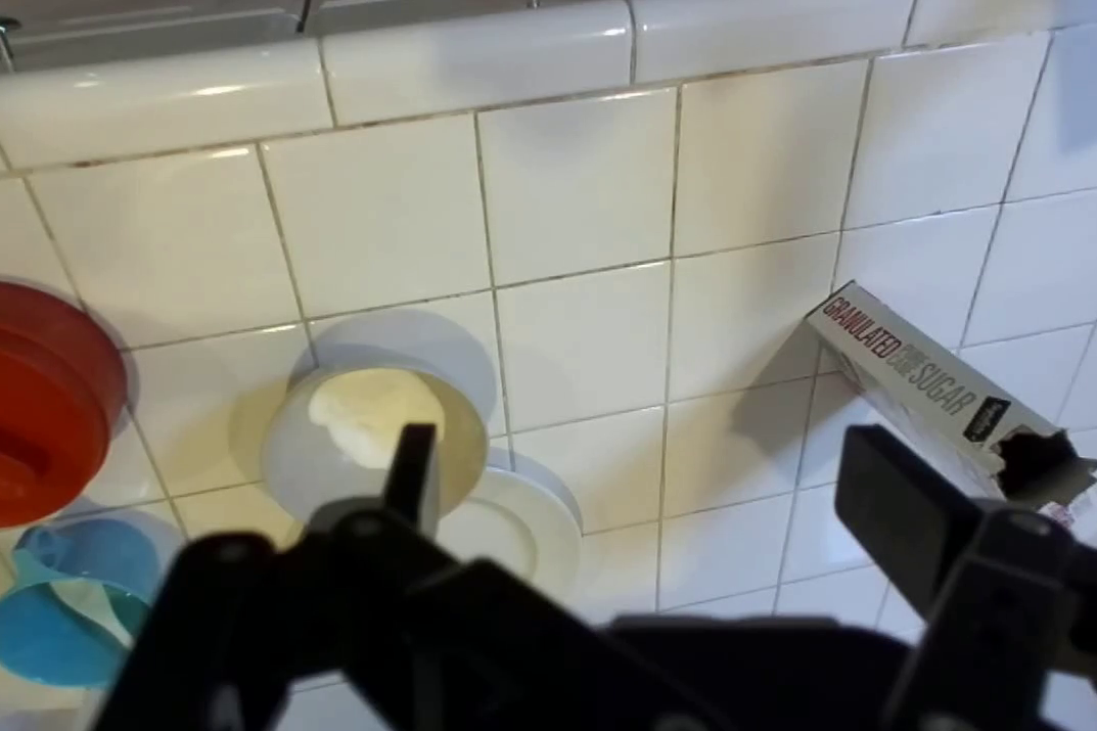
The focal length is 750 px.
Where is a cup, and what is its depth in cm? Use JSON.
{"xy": [51, 645], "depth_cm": 46.8}
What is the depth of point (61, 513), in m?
0.47
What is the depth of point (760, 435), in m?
0.55
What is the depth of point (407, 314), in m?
0.44
